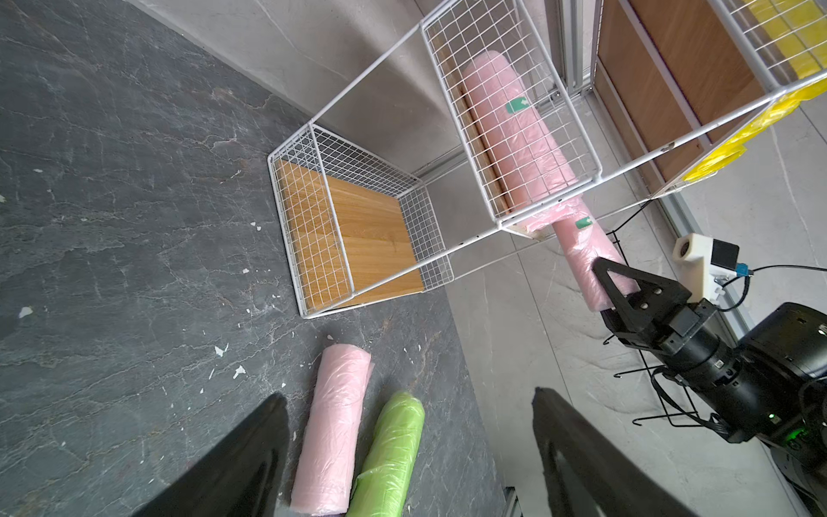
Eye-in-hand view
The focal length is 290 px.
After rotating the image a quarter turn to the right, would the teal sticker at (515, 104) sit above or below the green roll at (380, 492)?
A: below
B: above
A
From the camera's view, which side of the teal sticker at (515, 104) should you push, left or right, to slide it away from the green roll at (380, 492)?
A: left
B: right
A
